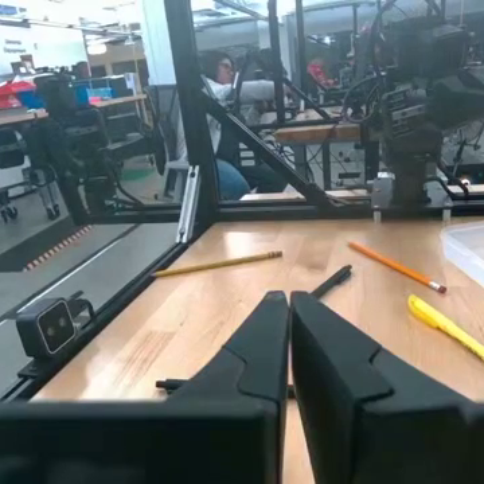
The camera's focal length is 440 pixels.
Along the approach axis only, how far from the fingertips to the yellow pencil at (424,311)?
About 28.4 centimeters

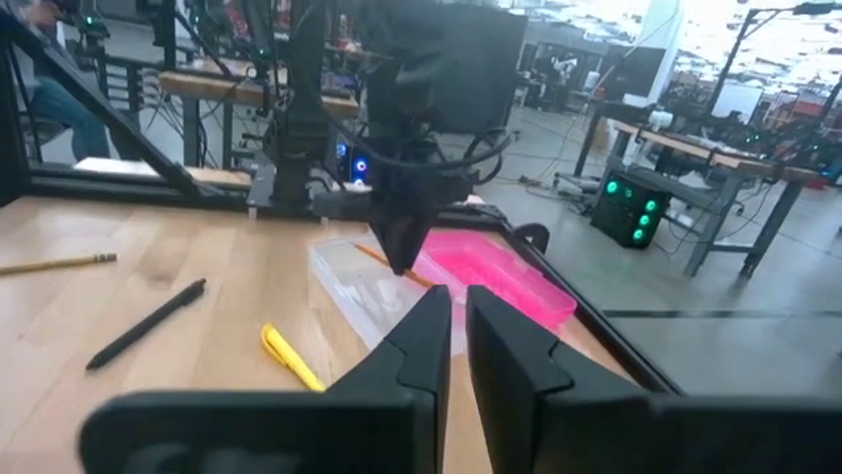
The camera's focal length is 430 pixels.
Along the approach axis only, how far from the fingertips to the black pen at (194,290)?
About 29.4 centimeters

